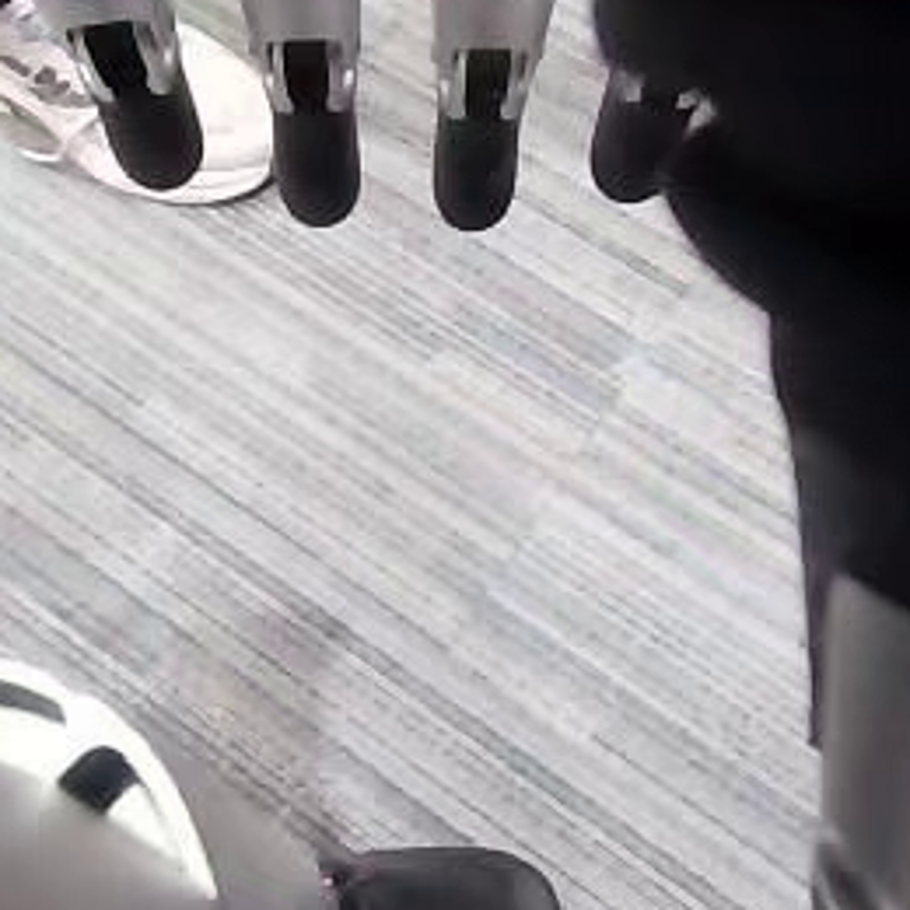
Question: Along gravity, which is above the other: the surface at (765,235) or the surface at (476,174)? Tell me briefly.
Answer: It's the surface at (765,235).

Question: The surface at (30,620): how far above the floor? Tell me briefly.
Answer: Its height is 0.0 centimeters.

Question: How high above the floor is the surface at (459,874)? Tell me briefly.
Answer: It's 2.7 centimeters up.

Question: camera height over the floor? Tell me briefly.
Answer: The camera is at 58.4 centimeters.

